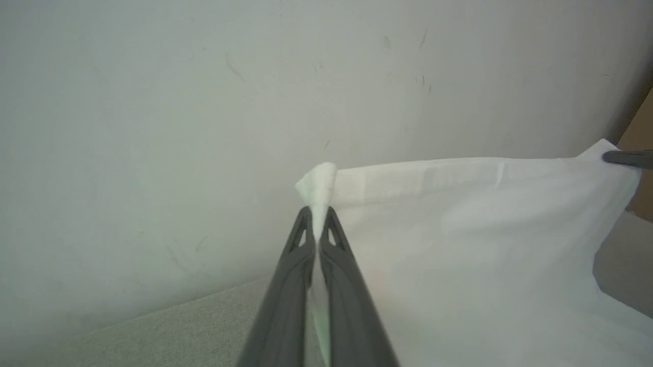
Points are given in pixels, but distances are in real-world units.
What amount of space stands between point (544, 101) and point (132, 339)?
744 millimetres

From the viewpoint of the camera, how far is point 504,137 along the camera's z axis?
0.489 meters

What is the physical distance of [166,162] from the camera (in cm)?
28.5

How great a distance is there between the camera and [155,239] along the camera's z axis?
0.326 metres

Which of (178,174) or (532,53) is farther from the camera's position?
(532,53)

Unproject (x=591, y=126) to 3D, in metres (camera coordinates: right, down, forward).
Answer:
(0.665, -0.126, 0.597)

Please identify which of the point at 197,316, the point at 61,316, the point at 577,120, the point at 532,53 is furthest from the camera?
the point at 577,120

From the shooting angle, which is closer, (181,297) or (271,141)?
(271,141)

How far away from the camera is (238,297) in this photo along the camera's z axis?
298 mm

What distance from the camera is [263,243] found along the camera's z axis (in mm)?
394

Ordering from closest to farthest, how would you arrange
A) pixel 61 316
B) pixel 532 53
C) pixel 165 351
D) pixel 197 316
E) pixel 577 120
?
1. pixel 165 351
2. pixel 197 316
3. pixel 61 316
4. pixel 532 53
5. pixel 577 120

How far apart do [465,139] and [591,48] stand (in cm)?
32.9

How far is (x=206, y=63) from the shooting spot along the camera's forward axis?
0.832ft

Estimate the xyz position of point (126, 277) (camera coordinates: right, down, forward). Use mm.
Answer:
(-271, 138, 335)

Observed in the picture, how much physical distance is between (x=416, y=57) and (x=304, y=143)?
0.190 m

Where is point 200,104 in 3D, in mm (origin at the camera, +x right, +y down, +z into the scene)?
(-134, -78, 269)

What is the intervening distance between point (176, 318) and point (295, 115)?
26.9 centimetres

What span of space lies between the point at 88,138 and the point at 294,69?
224 mm

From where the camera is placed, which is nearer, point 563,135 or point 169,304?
point 169,304

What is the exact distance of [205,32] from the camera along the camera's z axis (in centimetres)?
24.1

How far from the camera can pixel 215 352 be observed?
23.2cm

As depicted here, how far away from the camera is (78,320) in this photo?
0.337 m

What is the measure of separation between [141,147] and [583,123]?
882 millimetres
